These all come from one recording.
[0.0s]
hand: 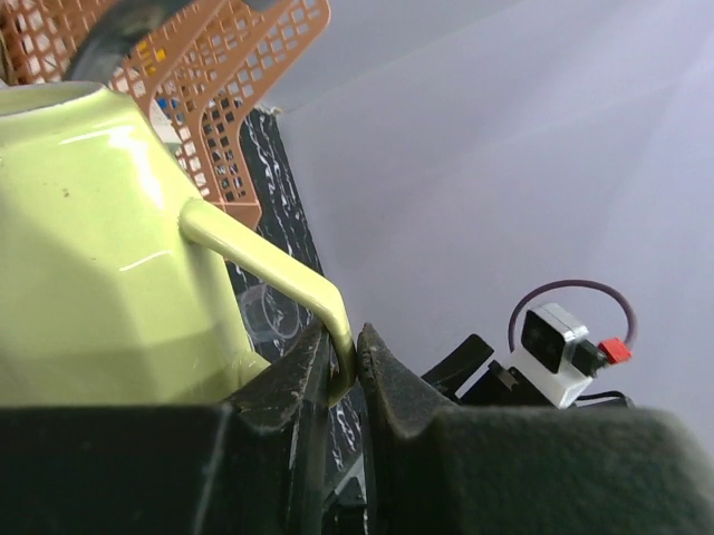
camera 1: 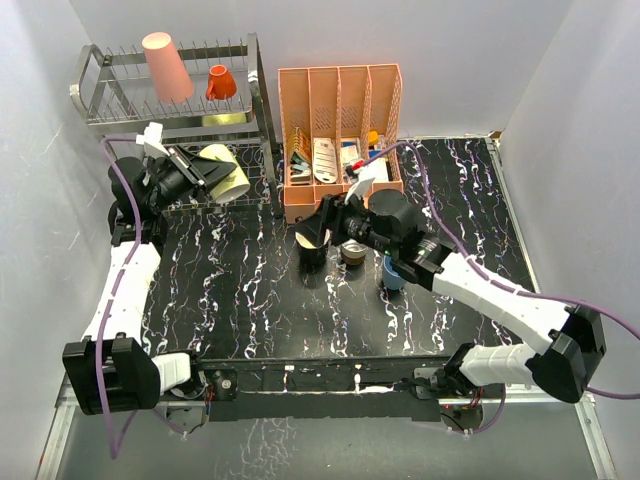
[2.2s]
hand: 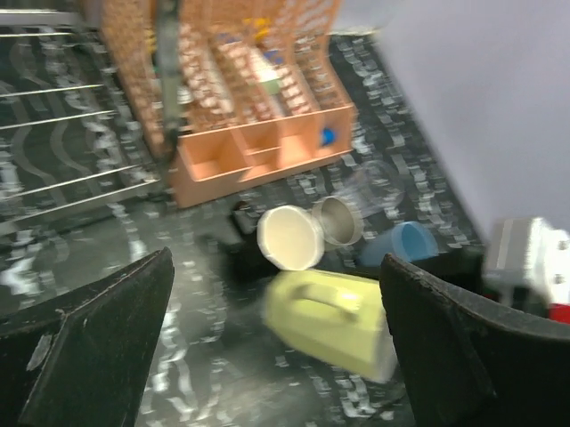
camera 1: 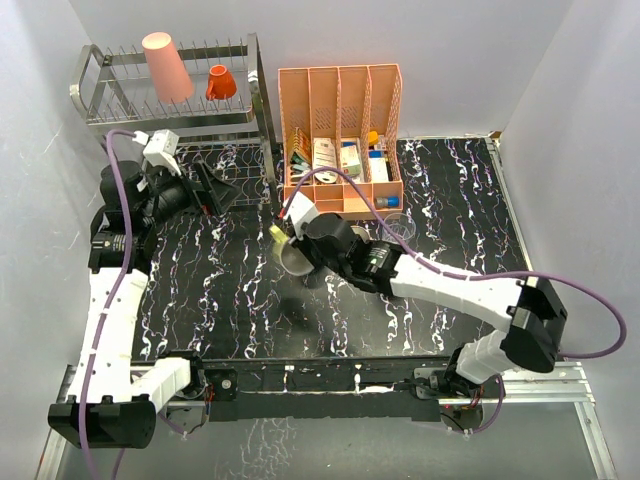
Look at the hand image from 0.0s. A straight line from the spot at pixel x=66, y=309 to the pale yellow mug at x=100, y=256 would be 1.4 centimeters long.
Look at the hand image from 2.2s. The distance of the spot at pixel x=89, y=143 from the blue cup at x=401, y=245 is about 49.3 centimeters.
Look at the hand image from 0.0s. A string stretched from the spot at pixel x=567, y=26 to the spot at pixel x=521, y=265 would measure 43.6 centimeters.
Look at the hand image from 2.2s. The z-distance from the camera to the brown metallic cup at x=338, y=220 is 55.5 centimeters.
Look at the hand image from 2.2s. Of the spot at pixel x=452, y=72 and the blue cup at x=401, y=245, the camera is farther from the spot at pixel x=452, y=72.
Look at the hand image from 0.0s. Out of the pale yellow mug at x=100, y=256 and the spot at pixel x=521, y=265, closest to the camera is the pale yellow mug at x=100, y=256.
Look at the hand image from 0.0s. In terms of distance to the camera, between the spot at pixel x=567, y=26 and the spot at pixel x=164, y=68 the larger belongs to the spot at pixel x=567, y=26.
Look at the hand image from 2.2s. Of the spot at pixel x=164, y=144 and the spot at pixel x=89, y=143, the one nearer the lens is the spot at pixel x=164, y=144.
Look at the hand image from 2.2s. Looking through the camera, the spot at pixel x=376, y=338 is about 26.0 centimeters away.
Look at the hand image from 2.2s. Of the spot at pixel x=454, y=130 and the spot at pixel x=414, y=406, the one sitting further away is the spot at pixel x=454, y=130.
